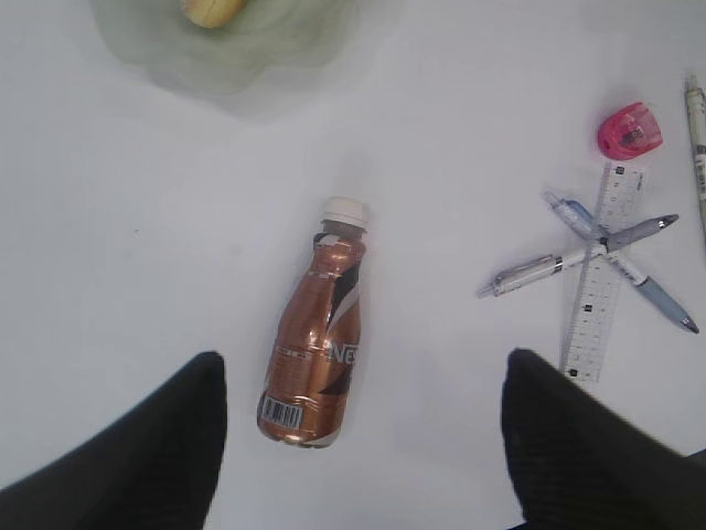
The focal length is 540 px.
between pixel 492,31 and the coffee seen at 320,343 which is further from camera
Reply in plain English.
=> Between the coffee seen at 320,343 and pixel 492,31, the one that lies farther from the camera is pixel 492,31.
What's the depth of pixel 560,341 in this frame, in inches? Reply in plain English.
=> From the lens, pixel 560,341 is about 16.0 in away.
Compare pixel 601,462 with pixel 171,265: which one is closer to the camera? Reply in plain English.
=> Comparing pixel 601,462 and pixel 171,265, the smaller distance from the camera belongs to pixel 601,462.
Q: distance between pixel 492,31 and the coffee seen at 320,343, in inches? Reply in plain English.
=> The 3D distance between pixel 492,31 and the coffee seen at 320,343 comes to 10.6 in.
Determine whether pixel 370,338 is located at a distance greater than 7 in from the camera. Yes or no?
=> Yes
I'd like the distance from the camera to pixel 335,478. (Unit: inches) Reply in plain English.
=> In this image, the depth of pixel 335,478 is roughly 15.8 in.
